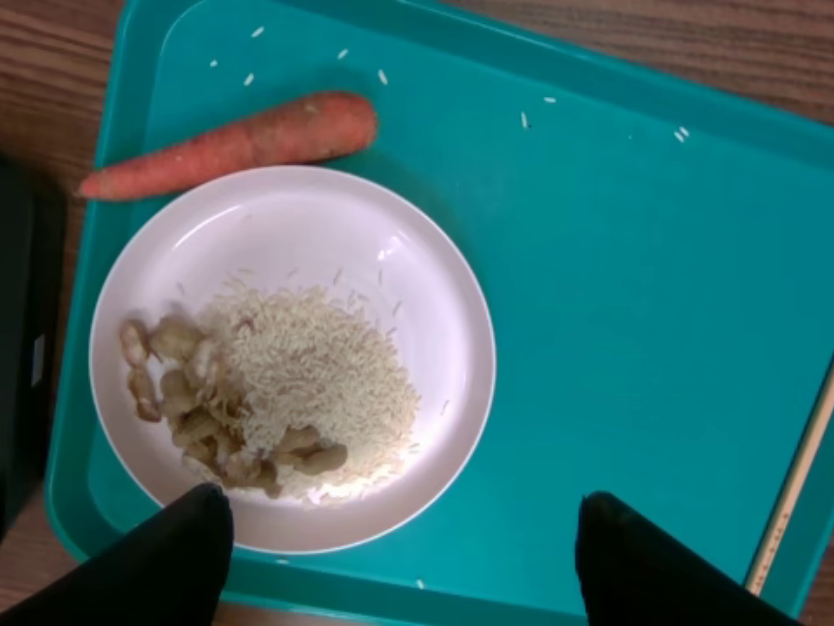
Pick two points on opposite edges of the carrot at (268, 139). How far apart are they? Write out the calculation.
Real size ≈ 12.5 cm
Endpoints: (80, 186), (374, 113)
Apparent size = sqrt((374 - 80)^2 + (186 - 113)^2) = 303 px
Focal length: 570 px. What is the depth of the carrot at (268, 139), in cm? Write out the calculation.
Depth = focal length * real size / apparent size = 570 * 12.5 / 303 = 23.5 cm
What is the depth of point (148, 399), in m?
0.27
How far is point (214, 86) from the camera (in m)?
0.25
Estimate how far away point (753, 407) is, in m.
0.31
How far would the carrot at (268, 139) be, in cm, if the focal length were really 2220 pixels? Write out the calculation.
Depth = focal length * real size / apparent size = 2220 * 12.5 / 303 = 91.6 cm
